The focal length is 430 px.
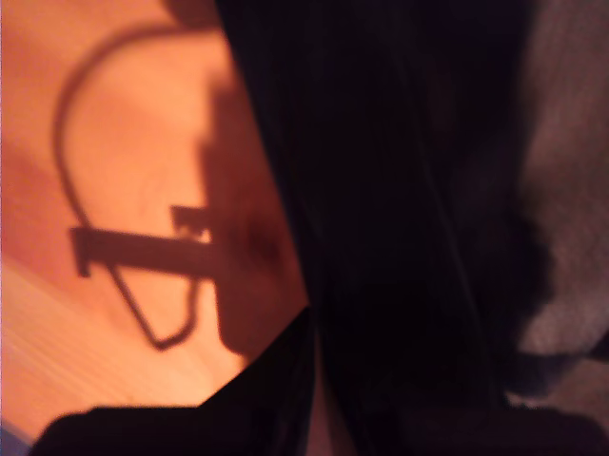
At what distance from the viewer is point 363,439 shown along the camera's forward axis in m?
0.075

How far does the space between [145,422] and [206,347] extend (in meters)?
0.101

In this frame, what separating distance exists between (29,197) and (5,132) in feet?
0.072

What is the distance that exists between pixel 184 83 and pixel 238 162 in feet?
0.086

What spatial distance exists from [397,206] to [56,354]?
0.147m

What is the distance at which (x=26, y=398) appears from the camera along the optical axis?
187mm

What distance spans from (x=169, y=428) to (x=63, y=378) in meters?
0.152

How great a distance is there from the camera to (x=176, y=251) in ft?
0.464

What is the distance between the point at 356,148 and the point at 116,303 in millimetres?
104

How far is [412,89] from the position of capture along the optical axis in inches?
4.16

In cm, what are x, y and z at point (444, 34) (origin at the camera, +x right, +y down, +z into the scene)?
(3.1, -4.5, 10.0)

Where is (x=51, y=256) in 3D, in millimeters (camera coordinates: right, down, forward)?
(-92, 10, 155)

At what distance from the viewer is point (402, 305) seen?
12.7 centimetres

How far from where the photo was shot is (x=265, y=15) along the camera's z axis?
0.355 feet

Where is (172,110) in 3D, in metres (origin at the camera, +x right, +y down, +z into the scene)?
(-0.039, -0.034, 0.125)

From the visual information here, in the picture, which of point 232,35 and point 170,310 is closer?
point 232,35

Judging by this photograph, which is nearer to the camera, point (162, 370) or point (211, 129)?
point (211, 129)

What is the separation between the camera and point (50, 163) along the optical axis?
0.141m

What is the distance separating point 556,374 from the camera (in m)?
0.123

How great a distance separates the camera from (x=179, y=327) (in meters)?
0.153

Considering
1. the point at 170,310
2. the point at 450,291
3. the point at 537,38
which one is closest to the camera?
the point at 537,38

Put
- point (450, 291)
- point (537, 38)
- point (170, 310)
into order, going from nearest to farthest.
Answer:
point (537, 38)
point (450, 291)
point (170, 310)
